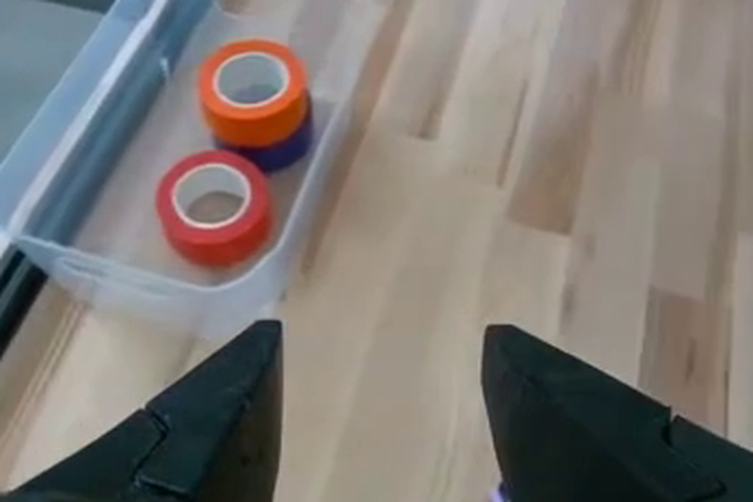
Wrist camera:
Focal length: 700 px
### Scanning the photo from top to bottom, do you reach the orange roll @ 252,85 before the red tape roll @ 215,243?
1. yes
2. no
1

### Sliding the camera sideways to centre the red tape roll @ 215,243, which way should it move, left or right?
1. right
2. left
2

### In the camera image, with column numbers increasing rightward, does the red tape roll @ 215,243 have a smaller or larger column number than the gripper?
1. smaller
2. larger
1

